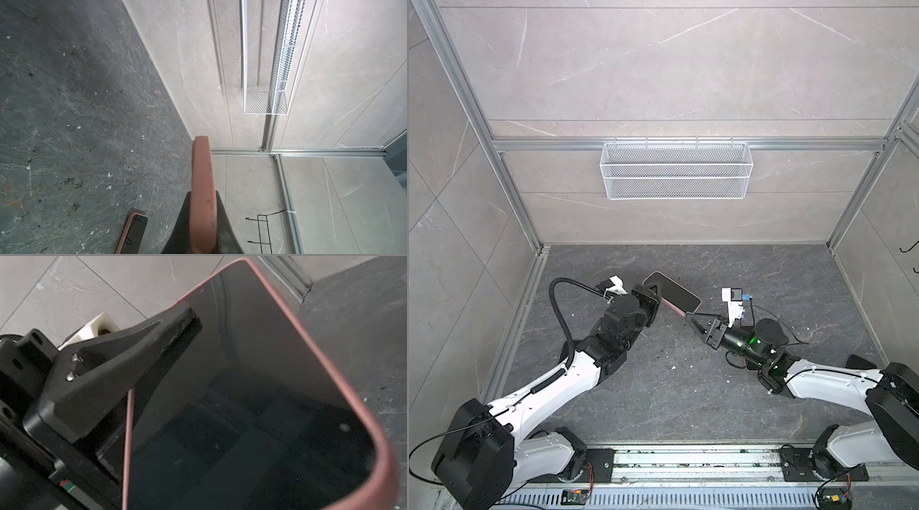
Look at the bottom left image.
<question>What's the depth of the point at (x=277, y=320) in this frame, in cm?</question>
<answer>12.3 cm</answer>
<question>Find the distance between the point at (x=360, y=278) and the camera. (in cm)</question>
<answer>60.5 cm</answer>
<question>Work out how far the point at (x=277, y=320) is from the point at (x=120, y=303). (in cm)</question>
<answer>59.5 cm</answer>
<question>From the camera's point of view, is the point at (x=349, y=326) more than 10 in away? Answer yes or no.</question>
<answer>yes</answer>
